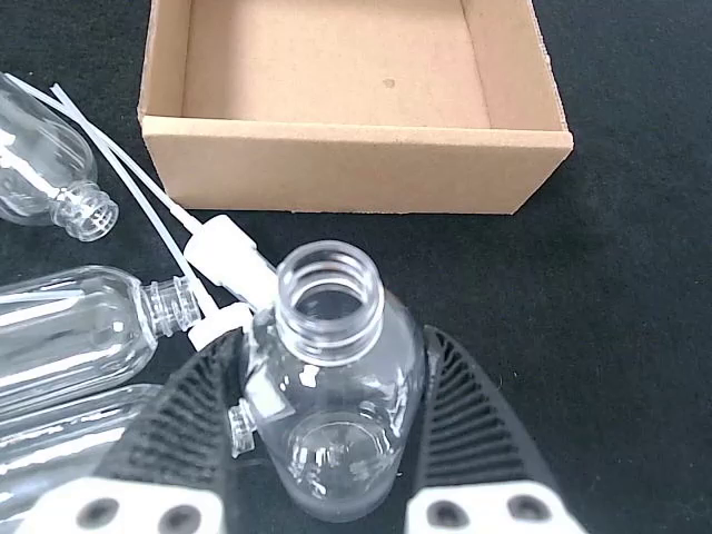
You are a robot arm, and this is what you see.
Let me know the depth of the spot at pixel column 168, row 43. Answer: 19.7 cm
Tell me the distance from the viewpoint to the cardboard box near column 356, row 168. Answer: 18.3 cm
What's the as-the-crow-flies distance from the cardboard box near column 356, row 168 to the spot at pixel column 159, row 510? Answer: 13.2 cm
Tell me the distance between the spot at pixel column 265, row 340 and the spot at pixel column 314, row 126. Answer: 8.3 cm
